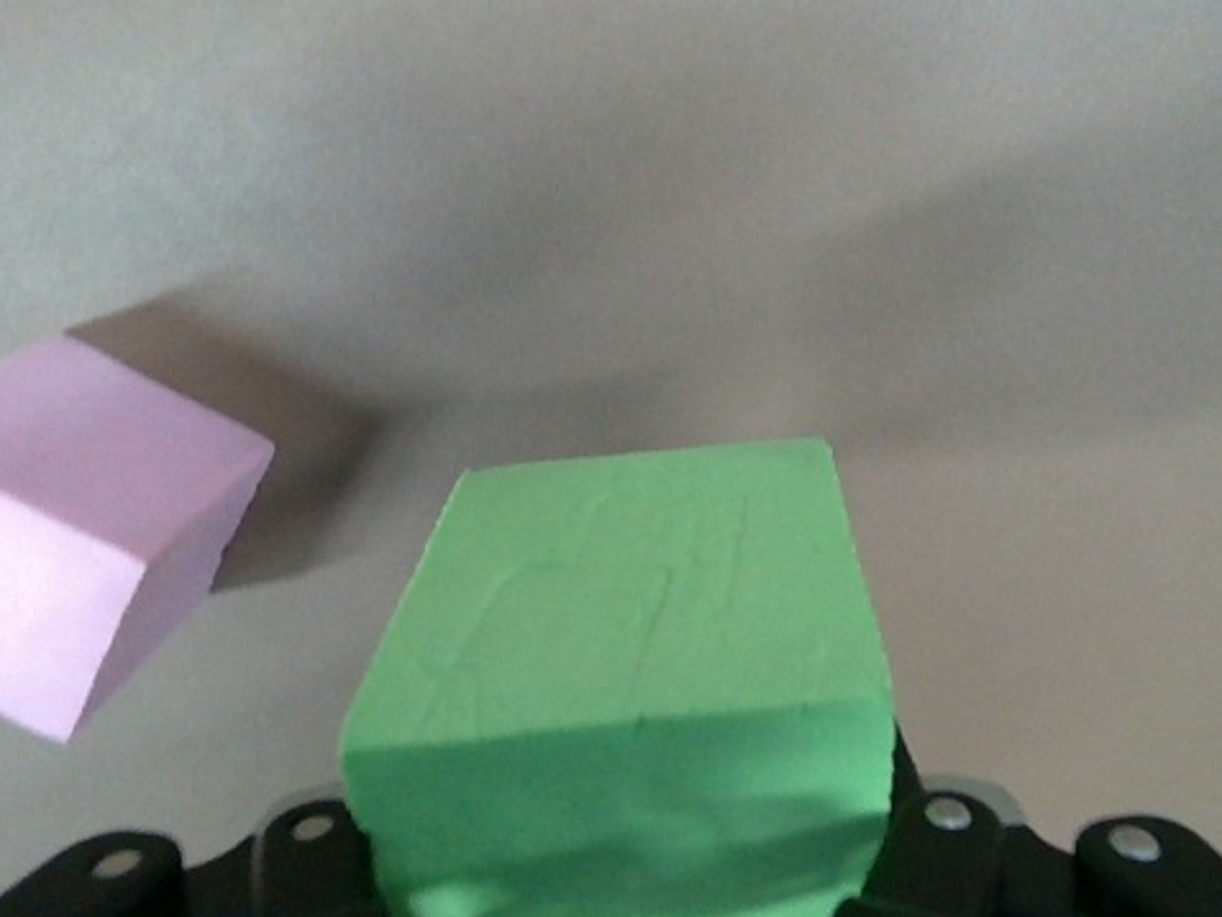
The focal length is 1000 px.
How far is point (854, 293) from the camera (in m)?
0.242
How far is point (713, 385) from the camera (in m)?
0.253
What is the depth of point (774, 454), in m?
0.156
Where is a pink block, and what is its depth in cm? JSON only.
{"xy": [78, 495], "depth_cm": 21.7}
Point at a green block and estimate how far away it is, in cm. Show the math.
Location: (618, 738)
Edge pixels: (354, 701), (890, 701)
Apparent size = 890 - 354 = 536 px
Real size ≈ 5.9 cm
Depth = focal length × real size / apparent size = 1000 × 5.9 / 536 = 11.0 cm
